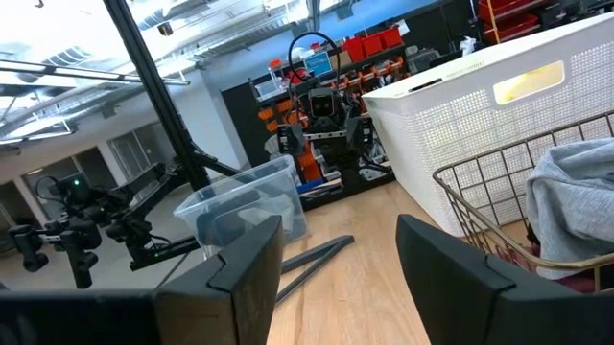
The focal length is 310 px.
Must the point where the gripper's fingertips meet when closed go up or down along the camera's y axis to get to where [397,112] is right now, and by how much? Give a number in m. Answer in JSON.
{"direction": "up", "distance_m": 0.103}

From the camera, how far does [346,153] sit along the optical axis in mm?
747

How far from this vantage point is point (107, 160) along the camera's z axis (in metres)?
5.223

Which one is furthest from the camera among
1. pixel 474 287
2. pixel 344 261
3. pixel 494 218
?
pixel 344 261

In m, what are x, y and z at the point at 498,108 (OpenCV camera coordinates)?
(0.230, -0.080, 0.371)

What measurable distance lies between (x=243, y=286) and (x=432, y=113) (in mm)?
366

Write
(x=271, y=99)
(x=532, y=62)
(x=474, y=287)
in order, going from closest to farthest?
(x=474, y=287) < (x=532, y=62) < (x=271, y=99)

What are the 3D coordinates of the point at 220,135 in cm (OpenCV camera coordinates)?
(-159.2, -71.6, 565.0)

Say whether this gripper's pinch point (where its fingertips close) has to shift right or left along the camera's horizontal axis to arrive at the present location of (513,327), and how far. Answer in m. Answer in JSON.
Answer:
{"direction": "right", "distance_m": 0.025}

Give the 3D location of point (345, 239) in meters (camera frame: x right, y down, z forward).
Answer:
(0.067, 0.113, 0.545)

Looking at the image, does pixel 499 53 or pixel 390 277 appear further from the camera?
pixel 499 53

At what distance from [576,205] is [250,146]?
16.519 ft

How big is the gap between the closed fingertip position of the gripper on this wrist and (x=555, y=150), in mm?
252

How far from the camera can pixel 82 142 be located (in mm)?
5212

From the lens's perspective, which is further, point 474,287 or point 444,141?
point 444,141

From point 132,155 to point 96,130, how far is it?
0.750 metres

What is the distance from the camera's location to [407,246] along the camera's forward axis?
96 mm

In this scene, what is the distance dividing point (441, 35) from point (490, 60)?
15.871 ft

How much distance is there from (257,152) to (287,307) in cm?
477.9

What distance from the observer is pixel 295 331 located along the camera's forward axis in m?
0.380

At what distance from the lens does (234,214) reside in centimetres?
60.7

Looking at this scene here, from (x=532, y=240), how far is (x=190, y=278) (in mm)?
407

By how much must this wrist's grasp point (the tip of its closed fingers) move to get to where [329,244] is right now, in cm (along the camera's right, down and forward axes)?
(2.8, 10.4, 43.3)

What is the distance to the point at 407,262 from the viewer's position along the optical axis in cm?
9.6

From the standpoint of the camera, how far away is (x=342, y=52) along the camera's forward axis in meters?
2.379

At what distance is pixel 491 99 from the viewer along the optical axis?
0.367m

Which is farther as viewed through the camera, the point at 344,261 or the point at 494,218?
the point at 344,261
